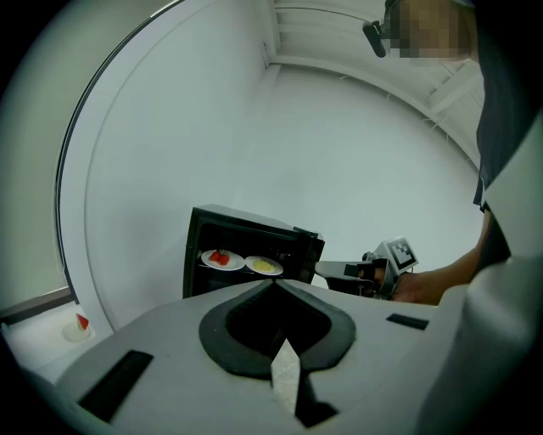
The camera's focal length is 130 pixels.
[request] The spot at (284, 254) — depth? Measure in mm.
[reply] 464 mm
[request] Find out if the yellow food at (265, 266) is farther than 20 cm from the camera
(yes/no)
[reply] Yes
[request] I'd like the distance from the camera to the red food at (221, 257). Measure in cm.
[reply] 39.9 cm
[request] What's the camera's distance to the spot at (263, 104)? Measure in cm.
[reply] 101.0 cm
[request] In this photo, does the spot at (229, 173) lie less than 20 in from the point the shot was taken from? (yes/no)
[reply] No
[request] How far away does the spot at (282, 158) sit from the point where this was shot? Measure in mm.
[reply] 1023 mm
